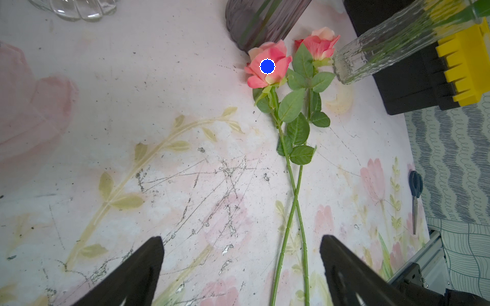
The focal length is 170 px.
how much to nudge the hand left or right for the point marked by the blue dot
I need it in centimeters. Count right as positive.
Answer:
4
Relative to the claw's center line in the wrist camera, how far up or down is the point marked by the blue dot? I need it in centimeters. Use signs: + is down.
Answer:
-8
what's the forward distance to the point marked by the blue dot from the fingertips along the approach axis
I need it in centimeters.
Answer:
20
